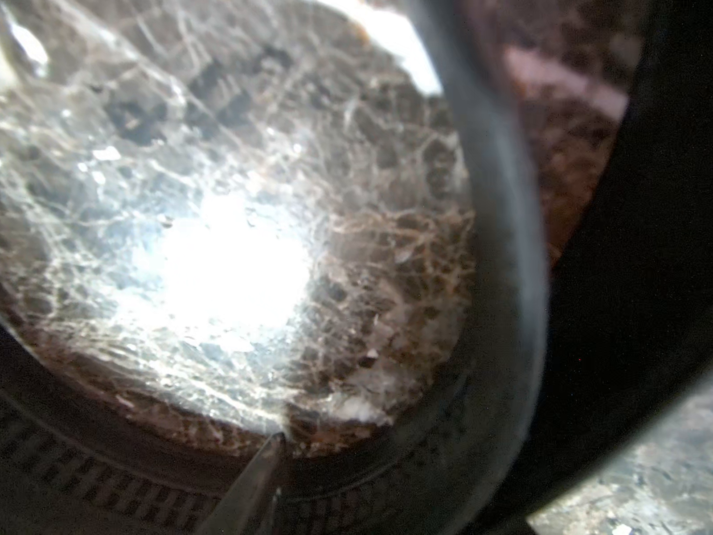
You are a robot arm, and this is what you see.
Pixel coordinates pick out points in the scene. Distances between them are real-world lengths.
Straight-line distance, point (299,490) to point (354,245): 56 millimetres.
In this image, the depth of point (437,506) is roughly 73 millimetres.
The z-distance from the camera to point (268,159) is 63 millimetres.
Measured from the camera, point (354,245) is 69 millimetres away.
From the lens, point (429,454) is about 81 millimetres away.
In this image, the depth of point (149,174) is roughly 67 millimetres.
Point (149,174) and point (268,159) are 27 millimetres apart.
